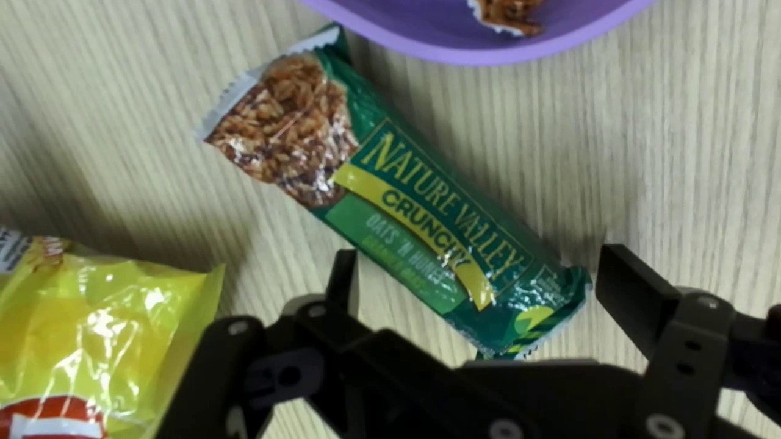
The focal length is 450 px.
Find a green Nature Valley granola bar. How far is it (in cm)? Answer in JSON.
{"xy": [302, 124], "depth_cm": 12.8}
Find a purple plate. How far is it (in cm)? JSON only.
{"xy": [429, 29], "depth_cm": 11.5}
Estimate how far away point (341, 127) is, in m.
0.13
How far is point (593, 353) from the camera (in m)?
0.18
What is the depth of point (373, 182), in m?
0.13
